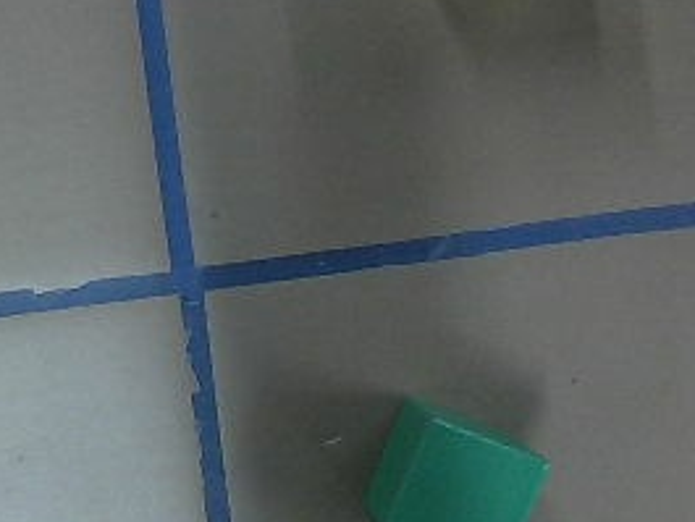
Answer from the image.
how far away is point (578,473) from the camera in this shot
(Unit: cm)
52.2
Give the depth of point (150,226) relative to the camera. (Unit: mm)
487
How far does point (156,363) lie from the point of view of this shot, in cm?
49.1
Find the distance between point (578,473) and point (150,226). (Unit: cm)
20.5
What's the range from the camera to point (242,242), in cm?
49.4
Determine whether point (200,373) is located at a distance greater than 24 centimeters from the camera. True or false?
true
